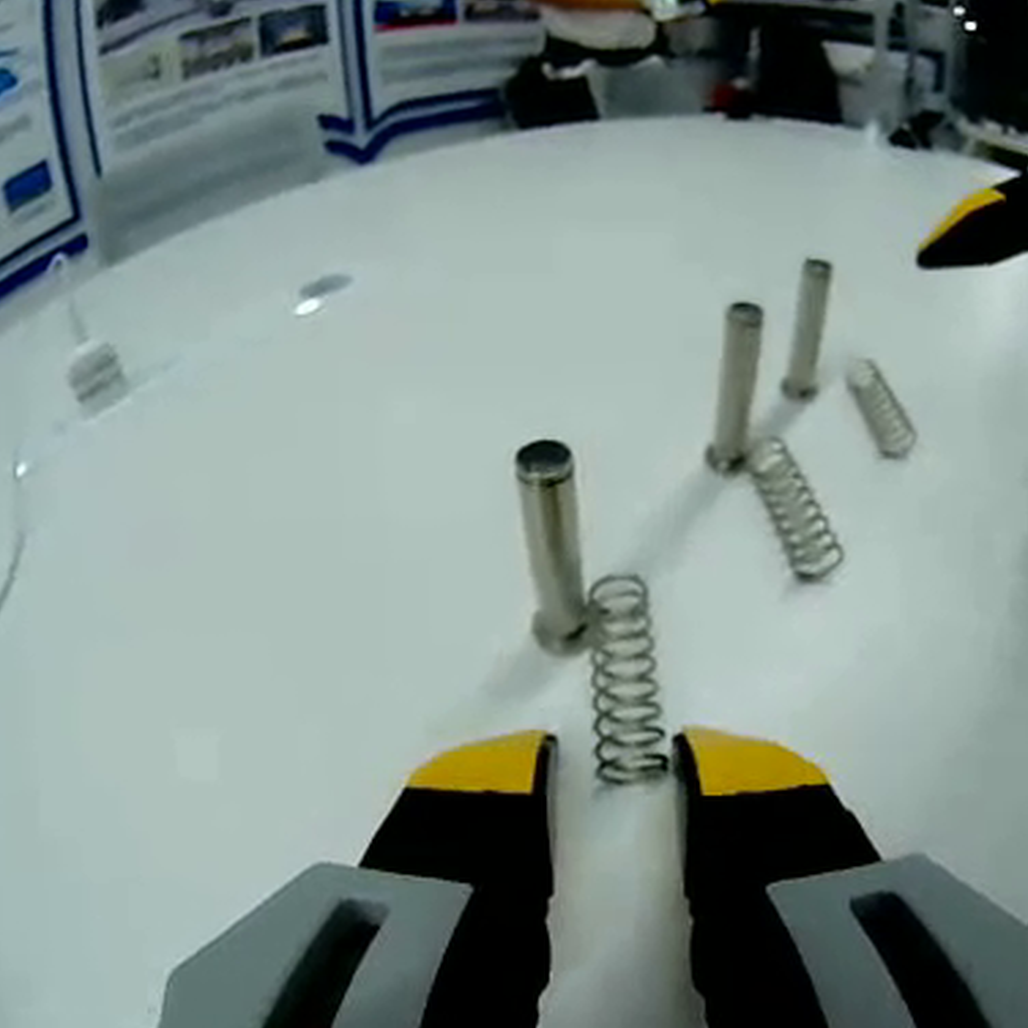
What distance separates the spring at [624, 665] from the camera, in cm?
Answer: 14 cm
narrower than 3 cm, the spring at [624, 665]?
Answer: yes
